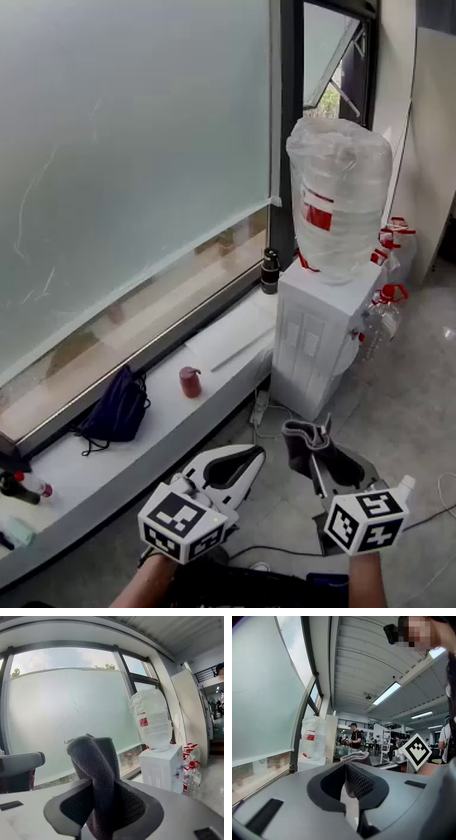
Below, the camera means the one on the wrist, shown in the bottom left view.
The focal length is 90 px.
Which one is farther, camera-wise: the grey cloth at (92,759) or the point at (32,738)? the point at (32,738)
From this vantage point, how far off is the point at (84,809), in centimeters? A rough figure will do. approximately 6 cm
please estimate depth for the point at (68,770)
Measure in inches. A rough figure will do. approximately 31 in
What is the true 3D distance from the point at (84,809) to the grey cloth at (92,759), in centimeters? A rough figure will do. approximately 6 cm
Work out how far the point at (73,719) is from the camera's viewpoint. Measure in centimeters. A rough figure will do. approximately 90 cm
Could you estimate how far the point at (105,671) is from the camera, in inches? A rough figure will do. approximately 47 in
